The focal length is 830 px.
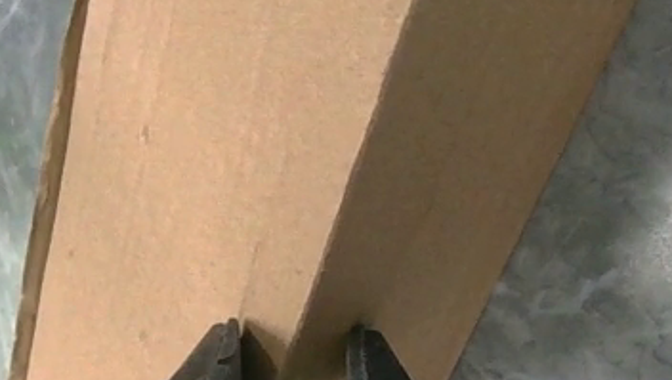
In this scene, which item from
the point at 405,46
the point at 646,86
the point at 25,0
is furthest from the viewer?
the point at 25,0

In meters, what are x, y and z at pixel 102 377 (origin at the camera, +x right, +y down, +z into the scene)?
(-0.052, 0.042, 0.183)

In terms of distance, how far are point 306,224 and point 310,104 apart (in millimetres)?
18

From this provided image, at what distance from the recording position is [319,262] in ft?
0.400

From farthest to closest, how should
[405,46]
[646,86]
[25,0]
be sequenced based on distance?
[25,0], [646,86], [405,46]

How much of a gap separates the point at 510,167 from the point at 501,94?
0.018 metres

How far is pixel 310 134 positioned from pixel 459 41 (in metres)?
0.025

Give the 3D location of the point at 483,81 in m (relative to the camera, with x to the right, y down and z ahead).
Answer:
(0.022, -0.016, 0.122)

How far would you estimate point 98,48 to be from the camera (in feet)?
0.578

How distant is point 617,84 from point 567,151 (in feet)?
0.048

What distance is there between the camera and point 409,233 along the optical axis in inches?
5.16

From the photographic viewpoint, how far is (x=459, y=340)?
0.163 metres

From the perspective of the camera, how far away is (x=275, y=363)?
131 mm

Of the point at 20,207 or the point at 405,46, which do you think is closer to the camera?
the point at 405,46

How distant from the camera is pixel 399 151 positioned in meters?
0.119

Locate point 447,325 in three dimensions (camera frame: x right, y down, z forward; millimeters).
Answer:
(21, 26, 156)

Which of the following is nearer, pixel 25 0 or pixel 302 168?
pixel 302 168

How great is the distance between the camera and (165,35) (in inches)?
6.09

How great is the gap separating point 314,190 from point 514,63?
3.5cm

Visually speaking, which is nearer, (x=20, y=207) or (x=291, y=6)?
(x=291, y=6)

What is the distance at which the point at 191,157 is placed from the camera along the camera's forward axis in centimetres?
14.9

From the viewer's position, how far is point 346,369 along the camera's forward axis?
0.419ft
